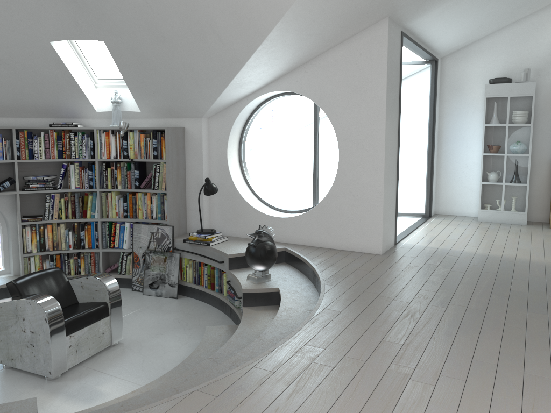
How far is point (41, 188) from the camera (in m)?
5.962
